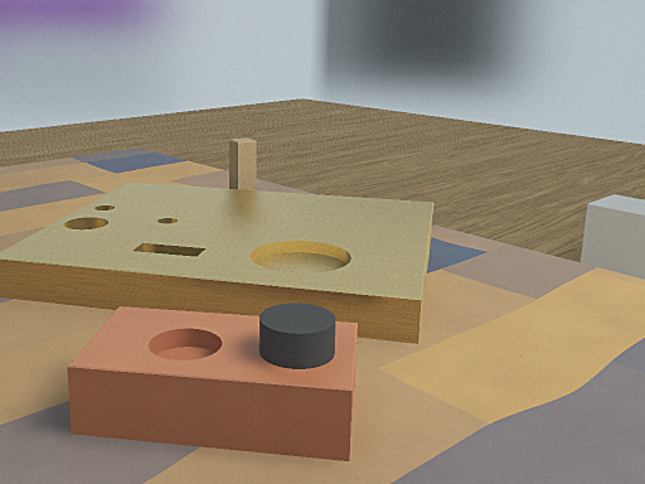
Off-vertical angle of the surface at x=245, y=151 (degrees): 0
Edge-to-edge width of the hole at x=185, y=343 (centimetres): 2.6
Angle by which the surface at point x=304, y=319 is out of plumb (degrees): 90
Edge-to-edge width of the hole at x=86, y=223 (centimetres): 2.5
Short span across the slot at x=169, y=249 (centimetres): 1.4
